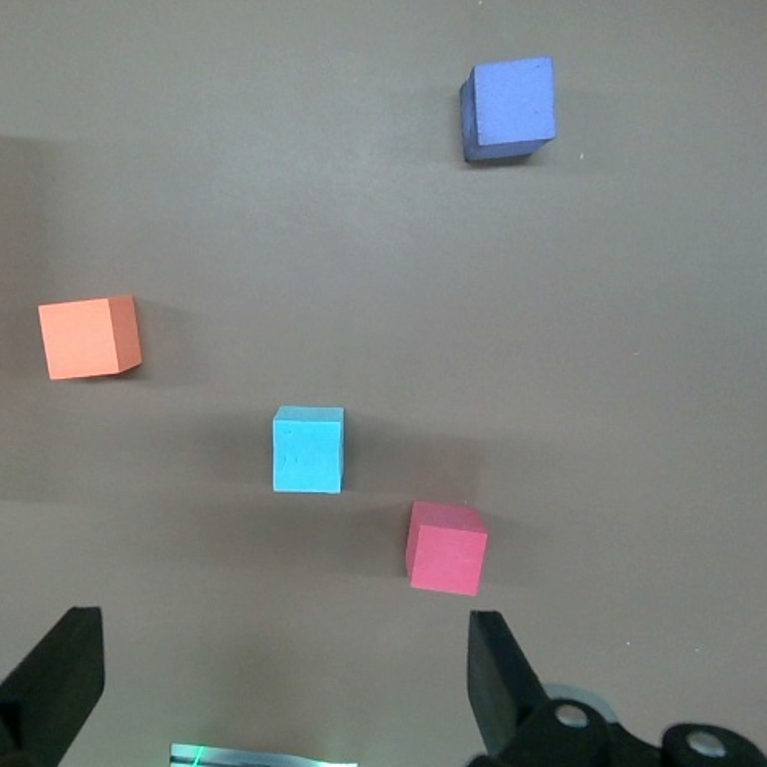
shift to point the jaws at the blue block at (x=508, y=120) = Right 0.15 m / up 0.24 m.
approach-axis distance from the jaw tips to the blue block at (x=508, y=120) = 0.32 m.
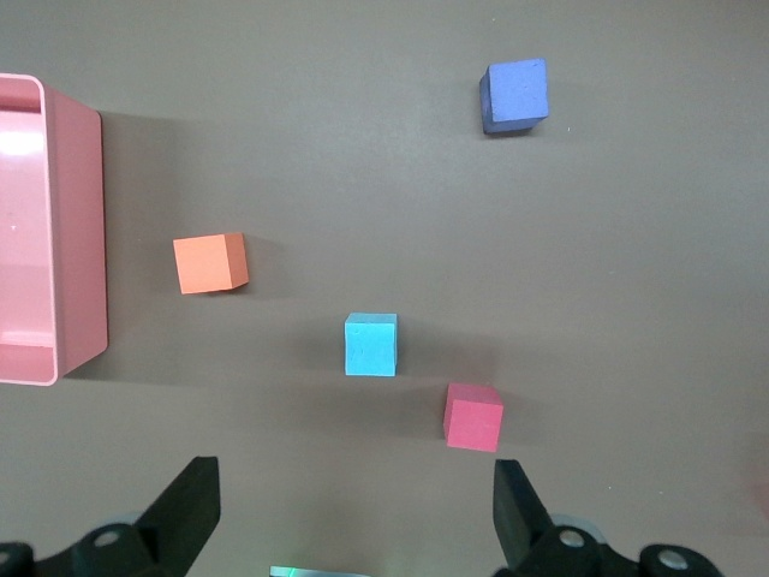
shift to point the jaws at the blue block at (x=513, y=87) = Right 0.14 m / up 0.25 m.
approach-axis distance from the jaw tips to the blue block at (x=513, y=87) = 0.34 m.
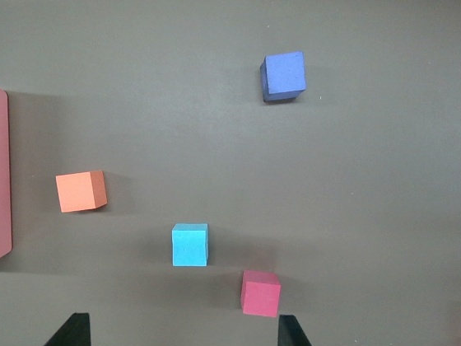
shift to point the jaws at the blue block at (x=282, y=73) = Right 0.13 m / up 0.23 m.
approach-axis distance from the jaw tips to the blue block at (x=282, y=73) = 0.35 m.
